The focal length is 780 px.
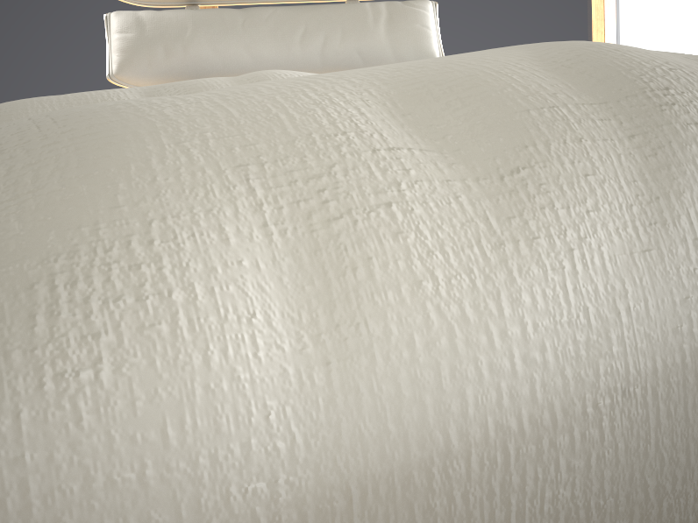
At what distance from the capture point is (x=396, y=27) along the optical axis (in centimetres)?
130

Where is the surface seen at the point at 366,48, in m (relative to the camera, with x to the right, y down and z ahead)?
(0.03, -0.36, 1.30)

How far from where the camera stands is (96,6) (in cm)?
224

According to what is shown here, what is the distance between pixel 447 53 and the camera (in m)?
2.94

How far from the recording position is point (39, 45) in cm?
217

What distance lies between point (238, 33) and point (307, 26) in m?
0.11

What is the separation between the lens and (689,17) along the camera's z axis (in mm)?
3716

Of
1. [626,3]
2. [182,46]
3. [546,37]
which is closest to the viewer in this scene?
[182,46]

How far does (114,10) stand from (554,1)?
72.5 inches

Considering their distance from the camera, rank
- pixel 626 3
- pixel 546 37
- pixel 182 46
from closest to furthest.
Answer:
1. pixel 182 46
2. pixel 546 37
3. pixel 626 3

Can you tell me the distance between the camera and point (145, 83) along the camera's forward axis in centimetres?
129

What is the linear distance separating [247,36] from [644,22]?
282 centimetres

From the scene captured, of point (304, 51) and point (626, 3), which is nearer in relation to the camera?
point (304, 51)

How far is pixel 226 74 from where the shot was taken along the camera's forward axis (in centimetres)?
130

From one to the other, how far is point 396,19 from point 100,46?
4.13 ft

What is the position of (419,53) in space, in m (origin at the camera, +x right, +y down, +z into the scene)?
(0.12, -0.35, 1.32)

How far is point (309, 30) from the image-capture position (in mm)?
1286

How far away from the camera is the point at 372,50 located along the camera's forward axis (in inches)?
51.2

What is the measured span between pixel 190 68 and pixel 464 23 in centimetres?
193

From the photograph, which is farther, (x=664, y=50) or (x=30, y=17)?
(x=664, y=50)

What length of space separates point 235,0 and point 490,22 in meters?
1.90

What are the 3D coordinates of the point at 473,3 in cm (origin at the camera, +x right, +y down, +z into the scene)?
(48, -100, 299)
